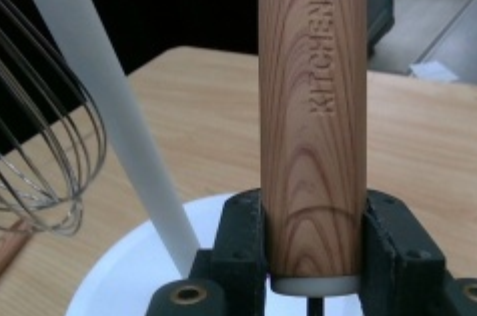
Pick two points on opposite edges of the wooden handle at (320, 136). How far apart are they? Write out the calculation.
True span ≈ 2.3 cm
Edge pixels: (261, 136), (365, 136)
Span in the image = 365 − 261 = 104 px
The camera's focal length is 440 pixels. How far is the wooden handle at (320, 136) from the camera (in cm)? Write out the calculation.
Depth = focal length × true span ÷ span in the image = 440 × 2.3 ÷ 104 = 9.7 cm
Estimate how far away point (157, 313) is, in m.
0.067
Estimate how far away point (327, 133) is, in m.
0.093
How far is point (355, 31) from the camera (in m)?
0.094
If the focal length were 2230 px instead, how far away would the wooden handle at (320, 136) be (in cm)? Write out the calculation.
Depth = focal length × true span ÷ span in the image = 2230 × 2.3 ÷ 104 = 49.3 cm
